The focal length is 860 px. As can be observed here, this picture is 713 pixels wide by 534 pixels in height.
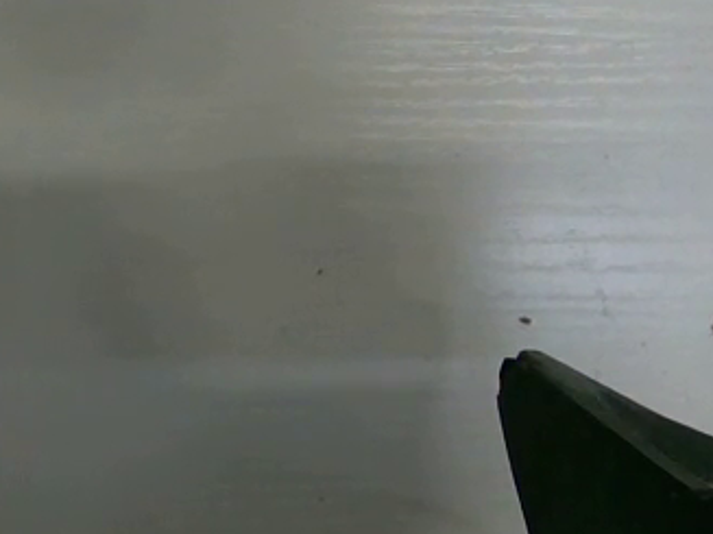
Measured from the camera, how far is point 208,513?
7.34 inches

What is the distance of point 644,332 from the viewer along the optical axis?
17.9 centimetres

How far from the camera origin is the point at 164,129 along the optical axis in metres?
0.16

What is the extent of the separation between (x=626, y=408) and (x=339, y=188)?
2.68 inches

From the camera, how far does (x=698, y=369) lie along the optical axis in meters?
0.18

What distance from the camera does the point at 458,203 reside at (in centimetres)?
16.6

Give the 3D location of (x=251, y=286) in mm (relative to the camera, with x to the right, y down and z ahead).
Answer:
(-21, 4, 168)

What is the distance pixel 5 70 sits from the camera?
14.9cm

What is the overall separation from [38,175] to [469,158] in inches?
3.20

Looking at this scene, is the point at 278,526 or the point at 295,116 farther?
the point at 278,526

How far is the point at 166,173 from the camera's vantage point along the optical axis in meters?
0.16

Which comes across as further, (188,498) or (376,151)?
(188,498)

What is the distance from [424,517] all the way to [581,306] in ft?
0.19

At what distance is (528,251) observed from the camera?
170 millimetres

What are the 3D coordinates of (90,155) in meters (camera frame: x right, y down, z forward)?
(-0.050, -0.021, 0.156)

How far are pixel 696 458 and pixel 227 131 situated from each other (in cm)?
9.6

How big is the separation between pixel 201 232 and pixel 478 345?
60 millimetres

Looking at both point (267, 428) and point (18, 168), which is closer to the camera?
point (18, 168)

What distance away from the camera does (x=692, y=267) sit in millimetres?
174

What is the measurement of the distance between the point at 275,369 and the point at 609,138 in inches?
3.07

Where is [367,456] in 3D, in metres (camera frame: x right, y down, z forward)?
(0.002, 0.040, 0.184)
